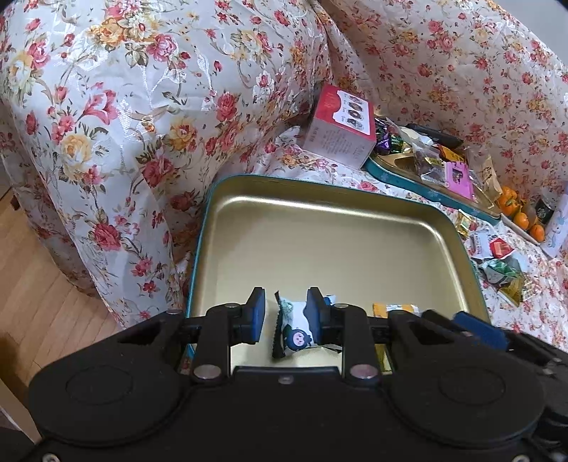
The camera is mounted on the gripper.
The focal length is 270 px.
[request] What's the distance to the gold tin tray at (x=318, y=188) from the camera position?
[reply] I'd estimate 11.8 in.
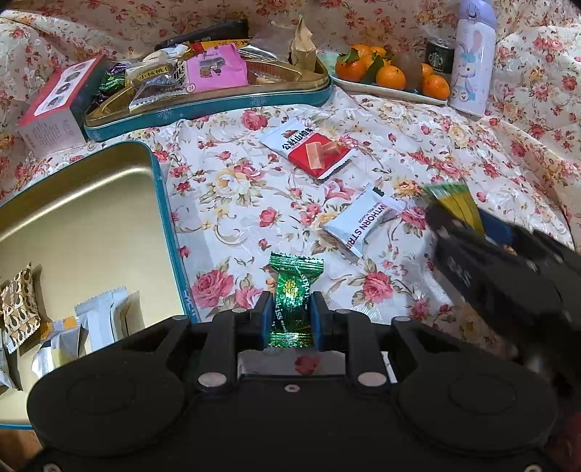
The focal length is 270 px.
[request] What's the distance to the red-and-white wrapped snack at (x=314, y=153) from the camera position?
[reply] I'd estimate 8.9 in.
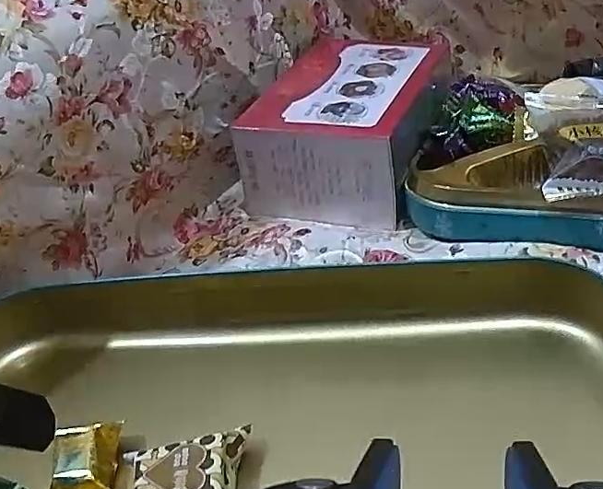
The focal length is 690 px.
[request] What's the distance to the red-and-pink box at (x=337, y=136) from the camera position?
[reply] I'd estimate 14.8 in.
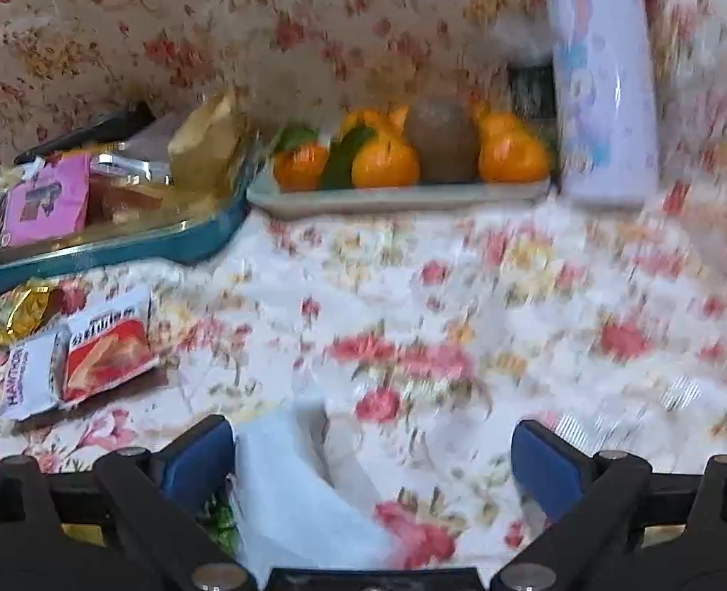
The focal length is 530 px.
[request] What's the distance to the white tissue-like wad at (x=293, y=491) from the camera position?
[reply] I'd estimate 4.5 in.
